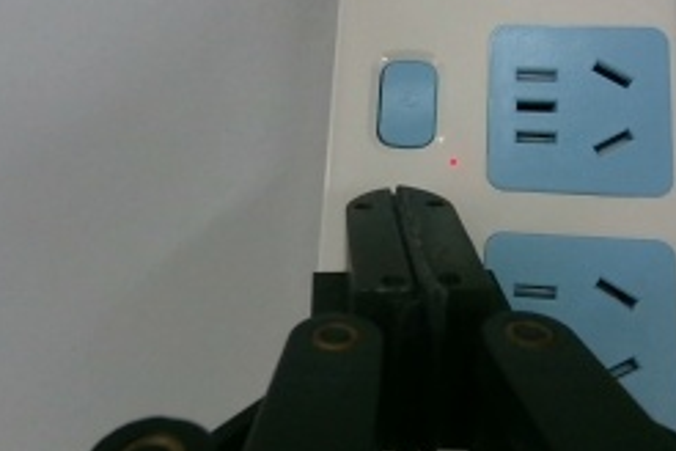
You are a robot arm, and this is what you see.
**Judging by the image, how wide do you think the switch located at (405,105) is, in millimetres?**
Approx. 11 millimetres

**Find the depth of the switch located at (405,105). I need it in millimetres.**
Approx. 123 millimetres

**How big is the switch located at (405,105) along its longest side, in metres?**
Approx. 0.018 metres

